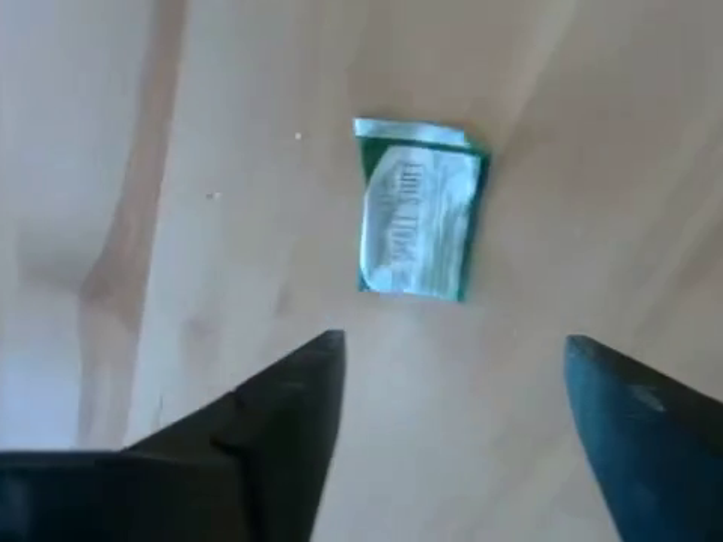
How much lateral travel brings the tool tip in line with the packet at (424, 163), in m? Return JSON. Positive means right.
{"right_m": -0.009}
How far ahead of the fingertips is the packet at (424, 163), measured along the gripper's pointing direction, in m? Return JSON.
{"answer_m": 0.036}
